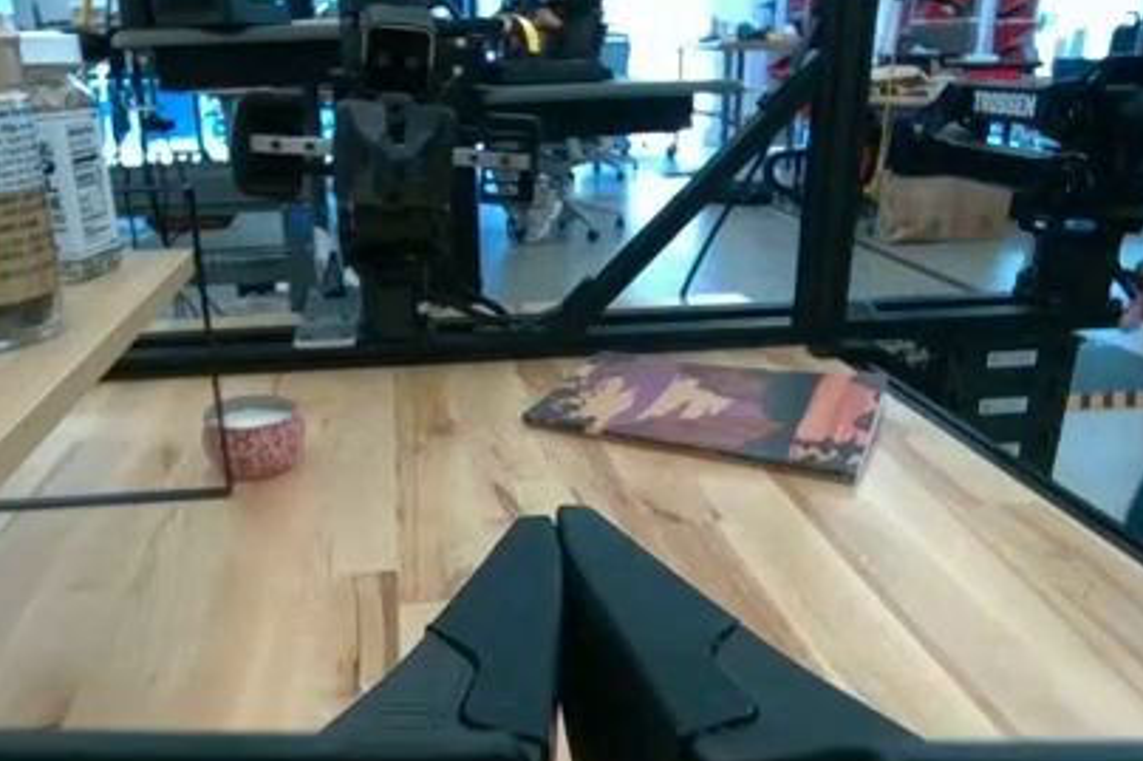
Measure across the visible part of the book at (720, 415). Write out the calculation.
Physical size ≈ 23.6 cm
Edge pixels: (539, 401), (875, 428)
Size in pixels = √((875 − 539)² + (428 − 401)²) = 337 px
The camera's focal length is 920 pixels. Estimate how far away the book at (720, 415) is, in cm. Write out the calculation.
Depth = focal length × physical size / size in pixels = 920 × 23.6 / 337 = 64.4 cm
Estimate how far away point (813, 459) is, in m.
0.574
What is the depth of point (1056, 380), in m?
0.922
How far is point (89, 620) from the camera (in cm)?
43.5
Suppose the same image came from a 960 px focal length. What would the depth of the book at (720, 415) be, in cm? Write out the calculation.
Depth = focal length × physical size / size in pixels = 960 × 23.6 / 337 = 67.2 cm
